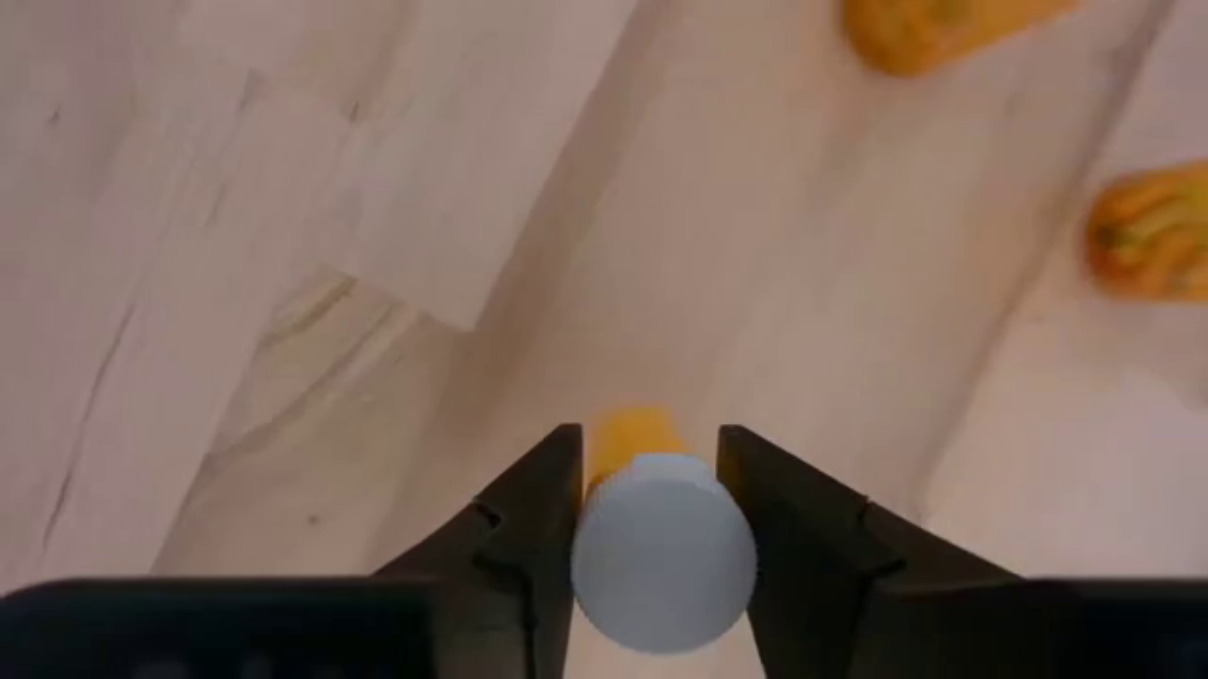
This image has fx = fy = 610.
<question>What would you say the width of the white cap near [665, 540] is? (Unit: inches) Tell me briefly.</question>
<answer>The white cap near [665, 540] measures 1 inch across.</answer>
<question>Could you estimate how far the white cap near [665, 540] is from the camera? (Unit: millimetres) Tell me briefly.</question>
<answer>From the viewpoint of this photo, the white cap near [665, 540] is 80 millimetres away.</answer>
